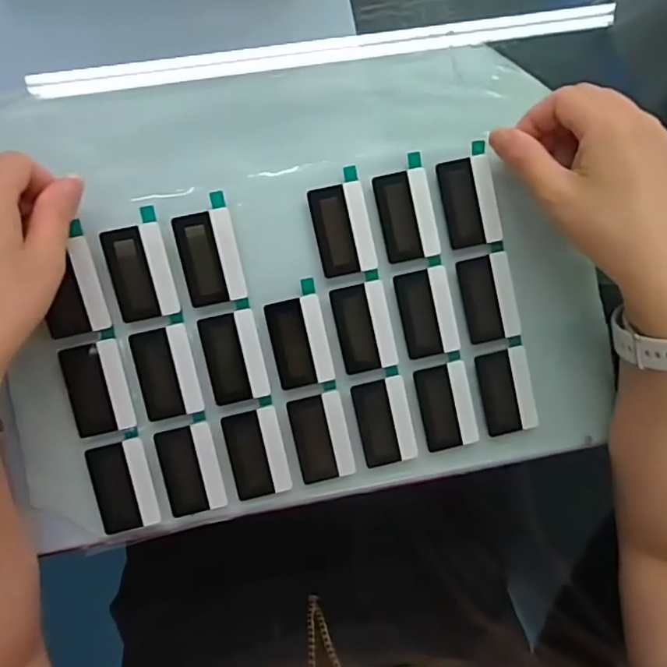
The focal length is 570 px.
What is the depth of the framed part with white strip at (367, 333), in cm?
35.4
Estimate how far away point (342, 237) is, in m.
0.346
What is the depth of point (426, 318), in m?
0.357
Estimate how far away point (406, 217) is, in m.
0.350
